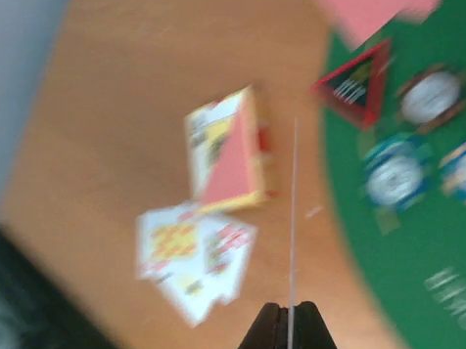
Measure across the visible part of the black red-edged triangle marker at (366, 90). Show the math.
Actual span ≈ 4.4 cm
Opposite edges: (349, 62), (380, 113)
Span in the image = √((380 - 349)² + (113 - 62)²) = 60 px
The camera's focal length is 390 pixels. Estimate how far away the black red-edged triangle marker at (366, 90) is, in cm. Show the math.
Distance from the camera = focal length × actual span / span in the image = 390 × 4.4 / 60 = 28.6 cm
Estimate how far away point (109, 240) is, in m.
0.407
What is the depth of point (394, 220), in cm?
25.7
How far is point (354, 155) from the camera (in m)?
0.276
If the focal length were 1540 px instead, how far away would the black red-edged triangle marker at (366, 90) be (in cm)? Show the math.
Distance from the camera = focal length × actual span / span in the image = 1540 × 4.4 / 60 = 112.9 cm
